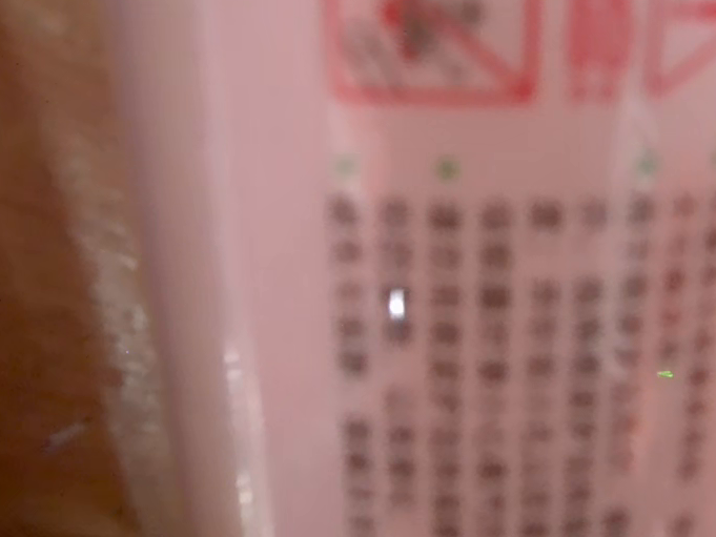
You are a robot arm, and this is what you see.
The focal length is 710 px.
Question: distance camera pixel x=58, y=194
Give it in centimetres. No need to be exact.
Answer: Pixel x=58, y=194 sits about 8 centimetres away.

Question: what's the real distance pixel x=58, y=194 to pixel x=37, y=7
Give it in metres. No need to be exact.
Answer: It comes to 0.02 metres.

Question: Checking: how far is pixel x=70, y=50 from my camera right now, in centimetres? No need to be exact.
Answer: Maybe 8 centimetres.

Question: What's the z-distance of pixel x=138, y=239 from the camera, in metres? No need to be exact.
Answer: About 0.08 metres from the camera.

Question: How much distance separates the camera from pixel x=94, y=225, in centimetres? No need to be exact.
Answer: Roughly 8 centimetres from the viewpoint.

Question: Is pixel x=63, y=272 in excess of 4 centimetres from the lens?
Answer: Yes

